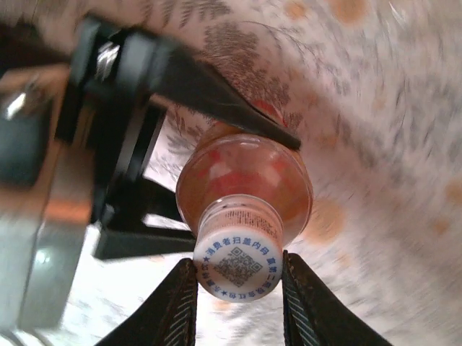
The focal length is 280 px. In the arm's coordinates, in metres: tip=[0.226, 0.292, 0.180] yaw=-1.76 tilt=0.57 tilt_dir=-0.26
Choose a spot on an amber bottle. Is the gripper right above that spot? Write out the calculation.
Amber bottle: at (245, 176)
Going straight down, the gripper lands at: (228, 228)
Error right in the picture ≈ 0.005 m
Error up in the picture ≈ 0.033 m
Picture right, in the arm's axes = (cos(yaw), sin(yaw)) = (cos(-1.76), sin(-1.76)) = (-0.188, -0.982)
Picture up, in the arm's axes = (-sin(yaw), cos(yaw)) = (0.982, -0.188)
Move = error right · picture right + error up · picture up = 0.005 · (-0.188, -0.982) + 0.033 · (0.982, -0.188) = (0.031, -0.011) m
Goal = tip + move = (0.226, 0.292) + (0.031, -0.011) = (0.257, 0.281) m
Distance to move = √(0.031² + (-0.011)²) = 0.033 m
Lined up (within 0.02 m)? 0.033 ≥ 0.02, so no
